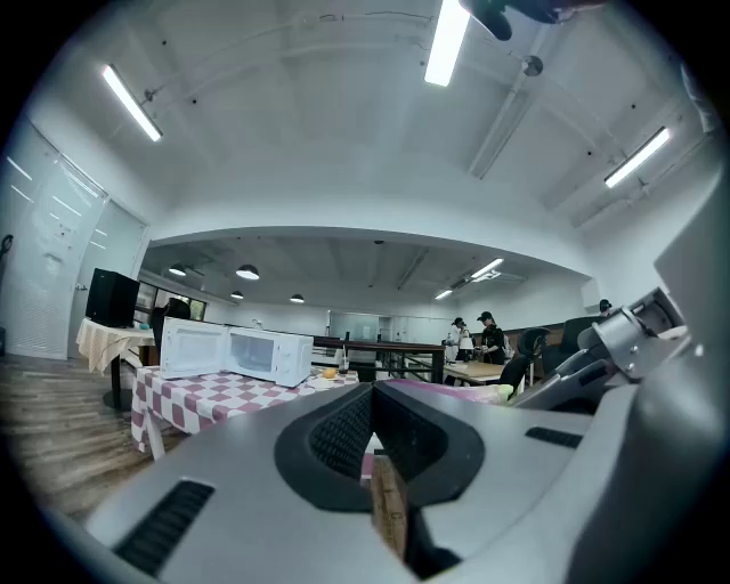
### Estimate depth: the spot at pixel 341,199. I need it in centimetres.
It's about 185.2 centimetres away.

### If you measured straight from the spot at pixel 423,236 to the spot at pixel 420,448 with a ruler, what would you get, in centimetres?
Just about 198.3 centimetres.

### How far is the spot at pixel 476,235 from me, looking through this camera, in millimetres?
Roughly 1829 millimetres from the viewpoint.

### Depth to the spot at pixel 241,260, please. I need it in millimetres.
About 4298 millimetres from the camera.

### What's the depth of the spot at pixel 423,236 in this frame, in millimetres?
Estimated at 1808 millimetres.

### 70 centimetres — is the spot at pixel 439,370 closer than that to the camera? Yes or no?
No.

